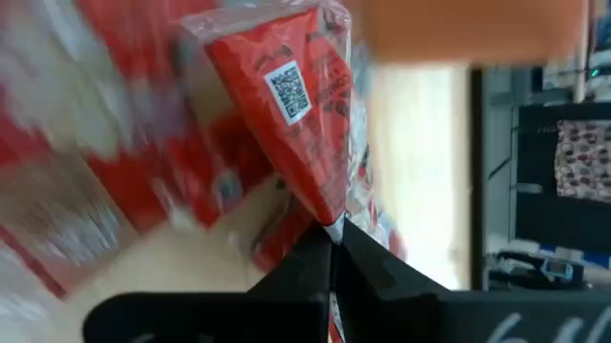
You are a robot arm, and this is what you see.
From where the picture was taken, the surface at (397,151) is about 28.2 cm away.
Out of the surface at (419,20) and the surface at (313,156), the one further from the camera is the surface at (419,20).
Of the two, the surface at (179,236) and the surface at (503,54), the farther is the surface at (503,54).
Along the camera's viewing axis, the surface at (284,211) is 16.9 cm out.
